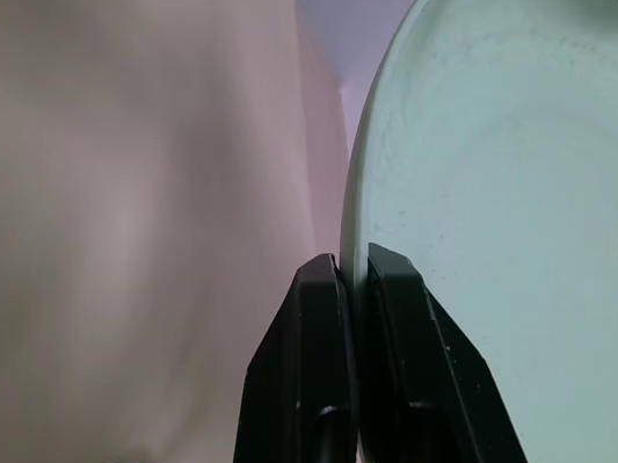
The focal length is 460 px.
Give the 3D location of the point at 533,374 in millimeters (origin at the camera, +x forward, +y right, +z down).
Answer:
(122, 60, 38)

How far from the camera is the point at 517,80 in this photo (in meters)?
0.14

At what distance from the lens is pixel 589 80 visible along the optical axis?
158 mm

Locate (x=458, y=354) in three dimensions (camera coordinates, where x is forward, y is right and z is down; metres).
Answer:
(0.067, 0.022, 0.018)

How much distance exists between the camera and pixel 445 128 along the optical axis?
126mm

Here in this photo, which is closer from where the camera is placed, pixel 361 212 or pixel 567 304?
pixel 361 212

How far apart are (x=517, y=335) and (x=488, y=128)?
0.06 meters

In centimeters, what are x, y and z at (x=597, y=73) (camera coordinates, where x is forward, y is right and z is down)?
(15.9, 10.0, -5.5)

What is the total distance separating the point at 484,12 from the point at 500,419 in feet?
0.36

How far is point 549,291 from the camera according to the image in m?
0.13

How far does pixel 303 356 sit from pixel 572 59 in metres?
0.15

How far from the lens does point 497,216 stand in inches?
5.07

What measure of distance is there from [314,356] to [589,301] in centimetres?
10.9

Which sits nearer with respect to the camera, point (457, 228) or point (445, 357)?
point (445, 357)

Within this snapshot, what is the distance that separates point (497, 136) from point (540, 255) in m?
0.04

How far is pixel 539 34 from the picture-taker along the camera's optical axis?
0.14m

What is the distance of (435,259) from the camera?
11.6 cm

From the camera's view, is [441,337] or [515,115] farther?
[515,115]

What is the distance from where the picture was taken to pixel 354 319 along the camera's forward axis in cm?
7.6

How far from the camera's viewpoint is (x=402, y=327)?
6.8 cm

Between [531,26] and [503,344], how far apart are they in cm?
9.6
